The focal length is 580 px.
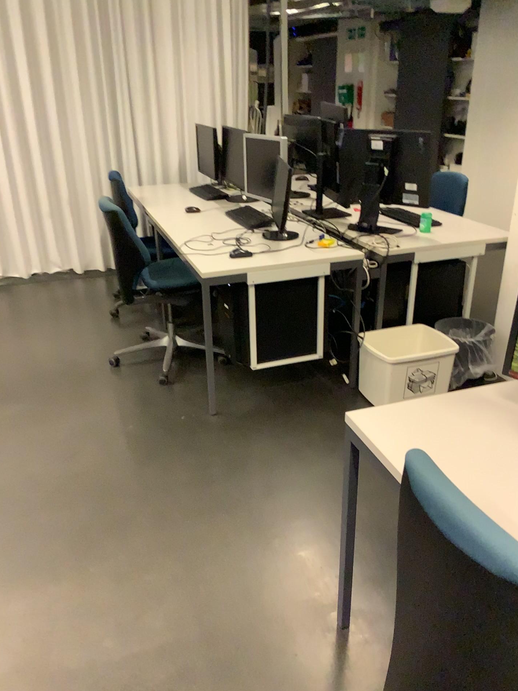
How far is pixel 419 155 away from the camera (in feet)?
11.7

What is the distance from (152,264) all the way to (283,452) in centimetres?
127

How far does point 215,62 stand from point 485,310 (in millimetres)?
3048

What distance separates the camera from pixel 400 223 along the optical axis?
3.12 m

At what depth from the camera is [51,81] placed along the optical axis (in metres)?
4.36

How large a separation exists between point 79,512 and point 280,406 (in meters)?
1.10

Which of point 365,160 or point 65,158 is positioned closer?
point 365,160

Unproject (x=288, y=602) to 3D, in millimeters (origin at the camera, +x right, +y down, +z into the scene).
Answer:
(93, 798, 1815)

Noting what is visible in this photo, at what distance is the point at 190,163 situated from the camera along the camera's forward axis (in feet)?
15.9

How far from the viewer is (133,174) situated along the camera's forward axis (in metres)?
4.79

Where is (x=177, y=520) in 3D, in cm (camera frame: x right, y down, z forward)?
(-30, 65, 216)

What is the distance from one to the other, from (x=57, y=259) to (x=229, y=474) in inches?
124

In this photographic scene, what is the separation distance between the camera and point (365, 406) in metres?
2.88

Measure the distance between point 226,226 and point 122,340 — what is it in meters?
1.03

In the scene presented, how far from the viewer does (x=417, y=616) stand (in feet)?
3.03

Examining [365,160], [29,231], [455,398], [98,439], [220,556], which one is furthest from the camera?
[29,231]

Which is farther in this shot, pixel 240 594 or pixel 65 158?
pixel 65 158

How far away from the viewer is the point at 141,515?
219 cm

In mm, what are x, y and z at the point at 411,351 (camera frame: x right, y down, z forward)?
(717, 30, 2734)

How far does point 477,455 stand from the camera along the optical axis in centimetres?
129

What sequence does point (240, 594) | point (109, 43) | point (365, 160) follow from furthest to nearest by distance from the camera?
point (109, 43)
point (365, 160)
point (240, 594)

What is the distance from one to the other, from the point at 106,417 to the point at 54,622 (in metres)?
1.18

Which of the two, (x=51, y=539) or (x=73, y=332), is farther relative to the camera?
(x=73, y=332)
